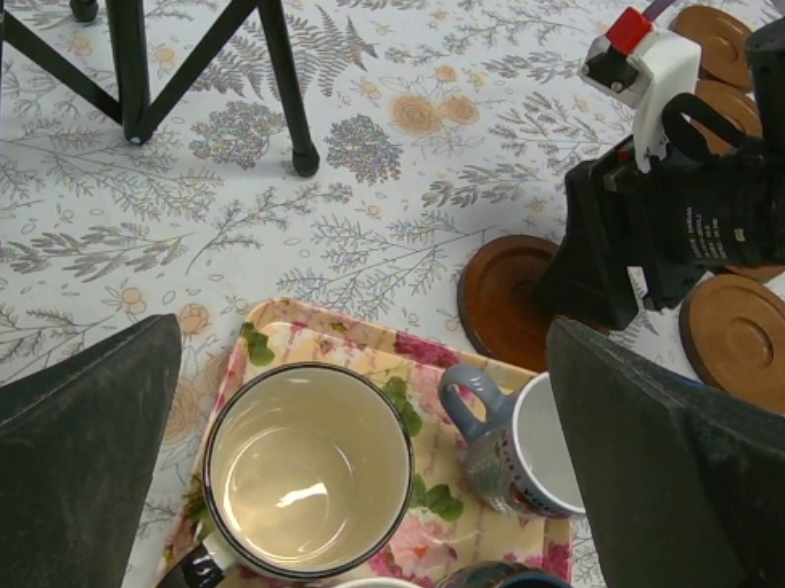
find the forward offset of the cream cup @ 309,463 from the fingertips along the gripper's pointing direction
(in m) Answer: roughly 0.051 m
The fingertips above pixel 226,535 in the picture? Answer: yes
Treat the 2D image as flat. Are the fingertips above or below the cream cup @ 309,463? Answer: above
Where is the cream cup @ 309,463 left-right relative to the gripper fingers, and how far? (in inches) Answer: left 1.3 in
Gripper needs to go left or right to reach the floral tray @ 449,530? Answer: right
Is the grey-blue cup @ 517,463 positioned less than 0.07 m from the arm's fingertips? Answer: no
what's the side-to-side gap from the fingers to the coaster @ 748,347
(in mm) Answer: right 282 mm
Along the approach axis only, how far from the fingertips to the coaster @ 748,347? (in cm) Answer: roughly 16.5 cm
